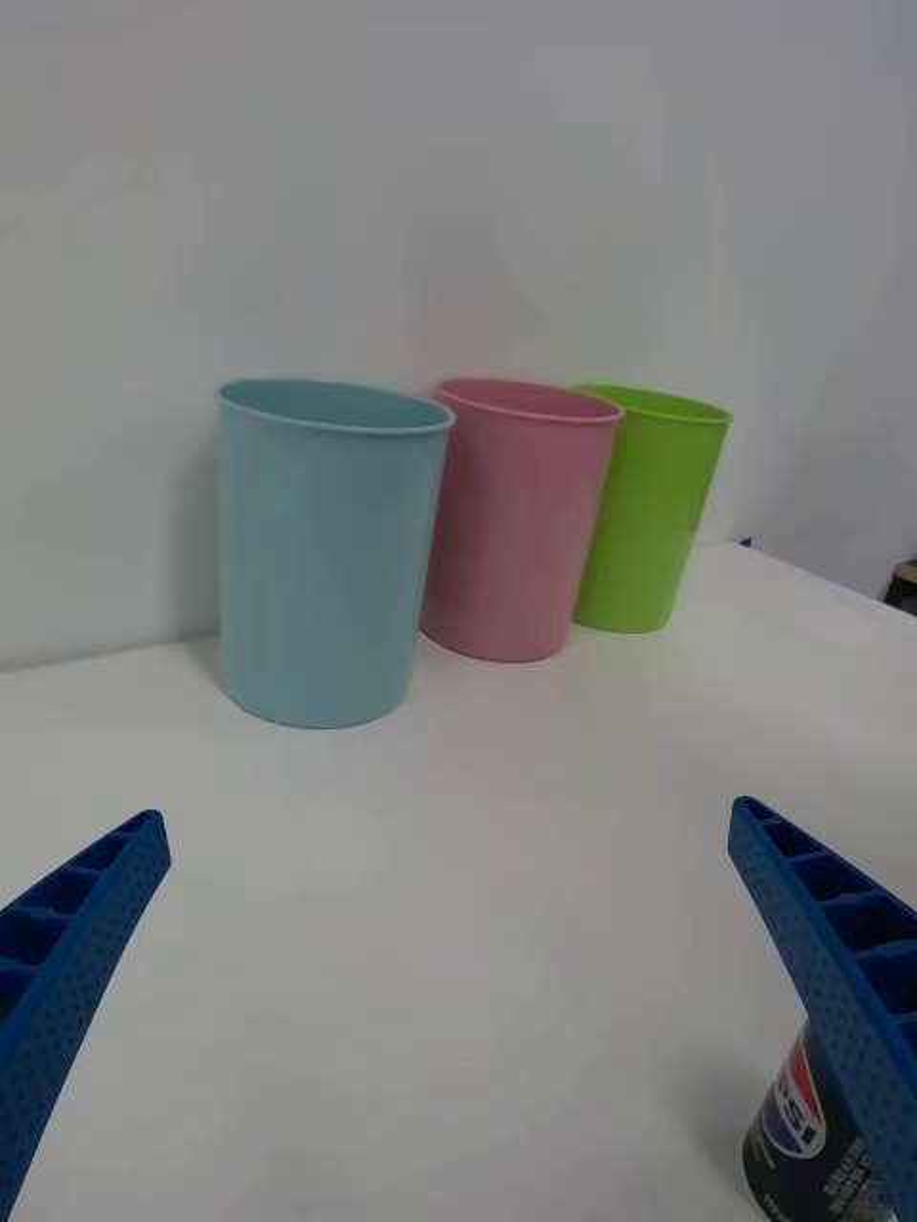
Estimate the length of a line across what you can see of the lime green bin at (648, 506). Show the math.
Real size ≈ 25.9 cm
Edge pixels: (652, 392), (652, 631)
Size in the image = 631 - 392 = 239 px
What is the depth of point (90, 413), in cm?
52.3
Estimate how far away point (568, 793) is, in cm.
51.9
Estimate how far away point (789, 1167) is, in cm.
28.0
